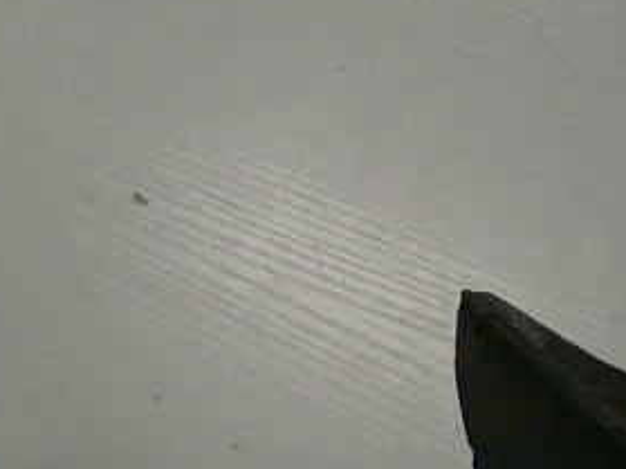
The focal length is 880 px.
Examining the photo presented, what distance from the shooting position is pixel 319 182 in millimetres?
364

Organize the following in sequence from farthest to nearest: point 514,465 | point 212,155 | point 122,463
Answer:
point 212,155
point 122,463
point 514,465

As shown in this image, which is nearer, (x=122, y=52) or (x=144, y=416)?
(x=144, y=416)

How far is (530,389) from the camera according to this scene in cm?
11.1

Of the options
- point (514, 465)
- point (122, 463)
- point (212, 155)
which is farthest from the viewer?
point (212, 155)

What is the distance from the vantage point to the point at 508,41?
388 mm

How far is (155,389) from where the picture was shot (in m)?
0.34

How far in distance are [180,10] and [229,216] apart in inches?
3.71

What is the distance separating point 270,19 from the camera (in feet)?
1.24

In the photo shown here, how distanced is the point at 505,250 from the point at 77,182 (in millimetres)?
177

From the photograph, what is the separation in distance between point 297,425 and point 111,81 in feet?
0.53

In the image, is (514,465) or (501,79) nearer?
(514,465)

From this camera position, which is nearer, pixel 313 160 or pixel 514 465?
pixel 514 465

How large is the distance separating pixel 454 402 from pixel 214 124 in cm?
14.8

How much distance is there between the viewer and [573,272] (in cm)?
36.7

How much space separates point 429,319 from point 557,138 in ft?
0.32

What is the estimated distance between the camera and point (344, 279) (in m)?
0.36

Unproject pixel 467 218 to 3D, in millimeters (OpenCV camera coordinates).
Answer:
(63, -7, 368)

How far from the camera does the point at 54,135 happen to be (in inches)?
14.05

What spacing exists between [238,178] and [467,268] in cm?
10.0

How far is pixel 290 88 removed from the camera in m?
0.37

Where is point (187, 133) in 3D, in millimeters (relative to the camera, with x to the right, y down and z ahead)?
(-52, -42, 363)

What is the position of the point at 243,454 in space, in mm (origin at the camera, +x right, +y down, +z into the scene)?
(-27, 84, 337)
